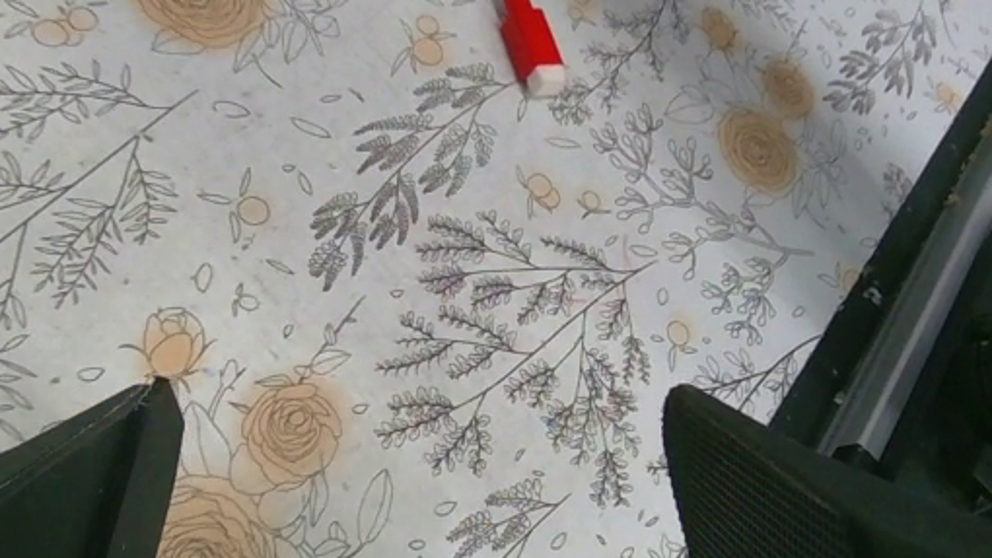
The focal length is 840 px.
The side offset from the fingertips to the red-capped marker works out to 3.8 centimeters right.
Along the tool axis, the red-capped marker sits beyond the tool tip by 17.4 centimeters.
